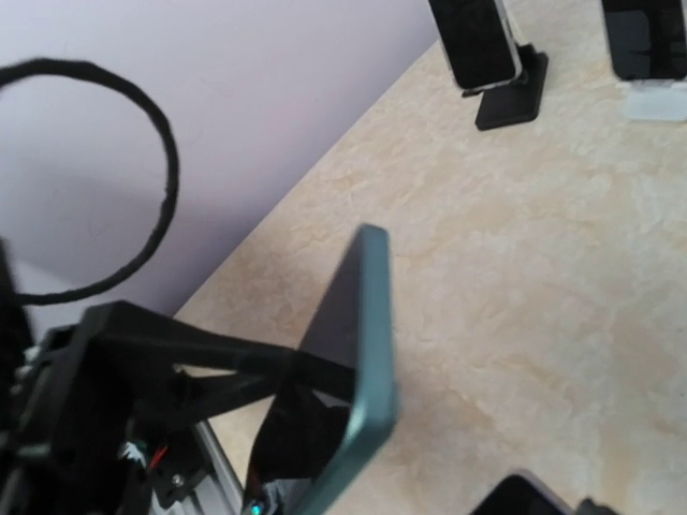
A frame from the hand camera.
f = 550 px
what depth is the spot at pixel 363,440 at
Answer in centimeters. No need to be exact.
Somewhere near 10 cm.

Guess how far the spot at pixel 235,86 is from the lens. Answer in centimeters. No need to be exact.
I'd say 70 cm.

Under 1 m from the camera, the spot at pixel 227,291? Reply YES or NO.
YES

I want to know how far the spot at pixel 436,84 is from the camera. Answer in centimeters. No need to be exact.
69 cm or so.

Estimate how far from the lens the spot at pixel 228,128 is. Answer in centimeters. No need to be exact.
71 cm, roughly.

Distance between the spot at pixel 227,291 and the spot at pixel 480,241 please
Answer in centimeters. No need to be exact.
Just about 34 cm.

